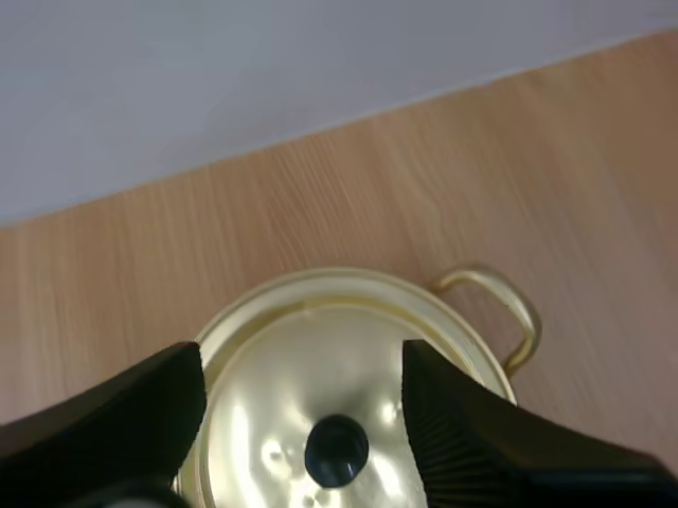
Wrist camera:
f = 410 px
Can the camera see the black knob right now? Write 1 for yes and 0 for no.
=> 1
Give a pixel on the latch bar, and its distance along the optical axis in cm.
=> I can't spot any latch bar.
